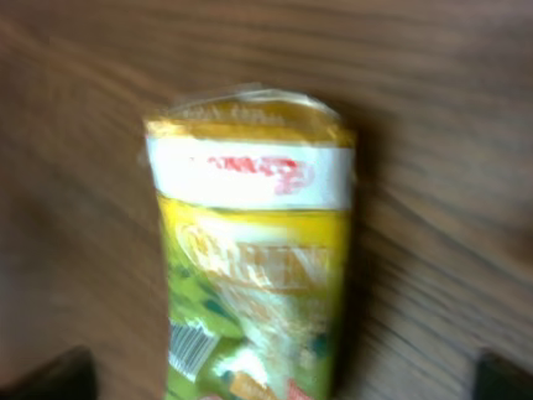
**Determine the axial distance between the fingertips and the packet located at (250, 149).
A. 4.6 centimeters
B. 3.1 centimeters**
B.

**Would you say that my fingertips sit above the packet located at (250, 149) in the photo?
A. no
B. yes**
A.

